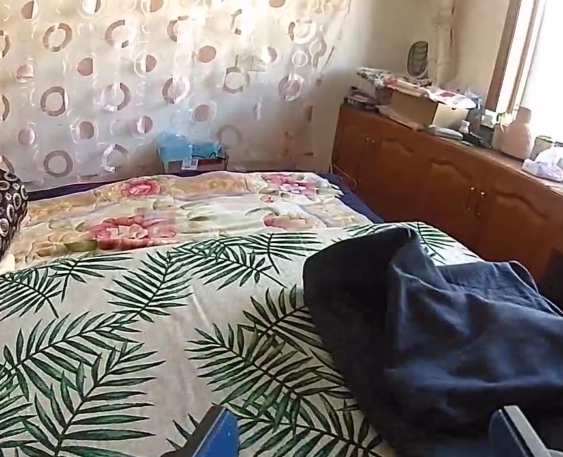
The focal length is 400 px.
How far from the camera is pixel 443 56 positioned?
6.372 feet

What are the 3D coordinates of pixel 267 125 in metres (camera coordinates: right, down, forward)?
(-0.088, -0.559, 2.147)

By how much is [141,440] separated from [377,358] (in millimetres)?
168

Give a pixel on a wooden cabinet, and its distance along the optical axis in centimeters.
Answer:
[504,188], 133.6 centimeters

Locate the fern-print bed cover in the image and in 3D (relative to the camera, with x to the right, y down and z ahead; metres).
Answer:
(113, 344), at (-0.126, 0.077, 0.270)

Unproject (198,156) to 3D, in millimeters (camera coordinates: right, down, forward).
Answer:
(-412, -360, 1951)

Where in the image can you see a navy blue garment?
(471, 344)

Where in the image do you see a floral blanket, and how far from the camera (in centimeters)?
[178,207], 122.4 centimeters

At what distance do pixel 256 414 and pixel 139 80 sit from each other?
1945 millimetres

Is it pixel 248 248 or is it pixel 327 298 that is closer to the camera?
pixel 327 298

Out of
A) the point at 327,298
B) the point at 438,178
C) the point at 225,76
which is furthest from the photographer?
the point at 225,76

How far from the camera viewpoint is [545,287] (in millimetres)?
1208

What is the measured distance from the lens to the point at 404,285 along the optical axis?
0.287 m

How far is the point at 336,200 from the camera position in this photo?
1420 mm

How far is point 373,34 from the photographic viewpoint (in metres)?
2.139

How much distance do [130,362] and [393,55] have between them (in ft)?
7.889

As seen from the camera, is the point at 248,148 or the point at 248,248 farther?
the point at 248,148

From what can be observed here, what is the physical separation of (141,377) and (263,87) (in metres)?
1.999

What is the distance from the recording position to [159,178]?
141.0 centimetres

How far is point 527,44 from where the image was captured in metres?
1.605

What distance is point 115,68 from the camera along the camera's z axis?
174.6cm
